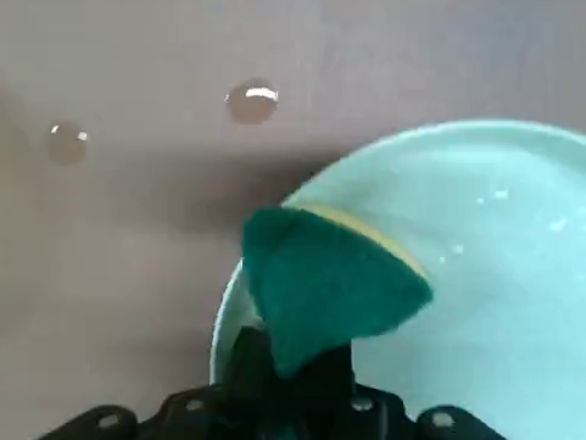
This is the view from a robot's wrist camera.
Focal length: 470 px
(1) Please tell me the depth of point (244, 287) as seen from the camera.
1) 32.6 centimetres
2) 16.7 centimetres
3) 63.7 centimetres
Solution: 2
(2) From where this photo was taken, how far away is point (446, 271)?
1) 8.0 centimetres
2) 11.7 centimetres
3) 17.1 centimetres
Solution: 3
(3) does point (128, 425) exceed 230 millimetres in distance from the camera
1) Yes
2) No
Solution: 2
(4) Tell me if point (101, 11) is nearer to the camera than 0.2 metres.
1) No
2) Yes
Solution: 2
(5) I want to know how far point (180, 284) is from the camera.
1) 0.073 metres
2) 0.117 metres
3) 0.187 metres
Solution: 3
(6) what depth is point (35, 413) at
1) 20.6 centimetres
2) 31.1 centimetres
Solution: 1
